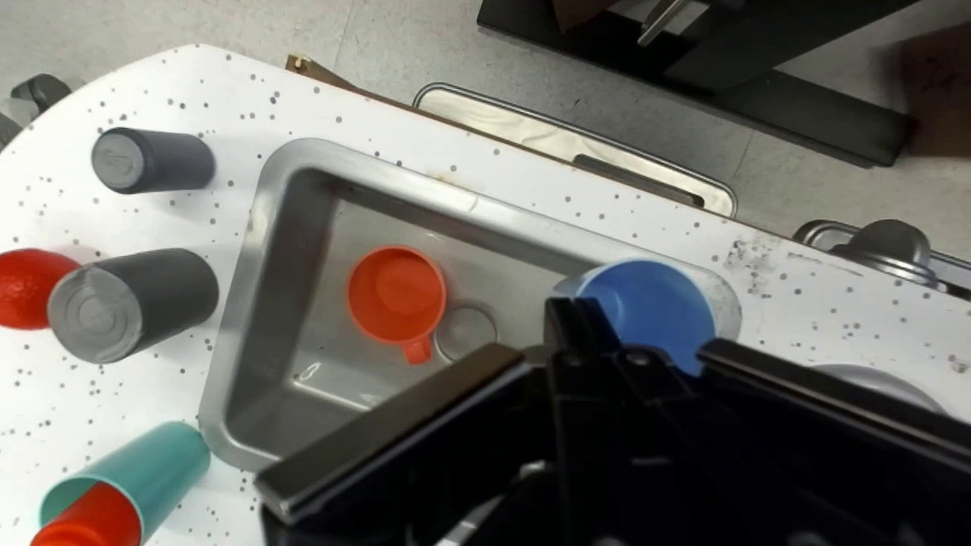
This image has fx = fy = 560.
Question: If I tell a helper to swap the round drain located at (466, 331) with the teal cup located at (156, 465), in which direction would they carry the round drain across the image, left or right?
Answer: Left.

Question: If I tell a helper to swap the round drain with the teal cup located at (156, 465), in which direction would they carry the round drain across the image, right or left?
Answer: Left.

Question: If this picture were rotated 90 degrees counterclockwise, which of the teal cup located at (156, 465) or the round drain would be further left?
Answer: The round drain.

